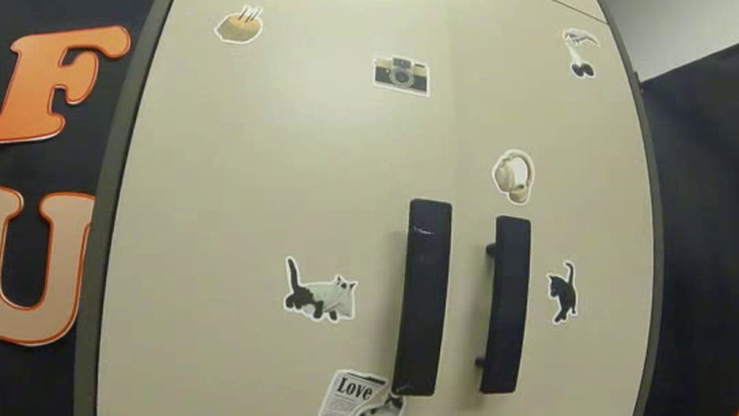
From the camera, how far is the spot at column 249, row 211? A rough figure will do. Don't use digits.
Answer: three hundred six millimetres
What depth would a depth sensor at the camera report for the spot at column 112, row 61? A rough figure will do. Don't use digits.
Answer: eight hundred thirty-one millimetres
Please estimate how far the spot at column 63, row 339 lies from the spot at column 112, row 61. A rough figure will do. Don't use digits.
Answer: seven hundred ten millimetres
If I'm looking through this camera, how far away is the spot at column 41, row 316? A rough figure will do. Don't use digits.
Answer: six hundred thirty millimetres
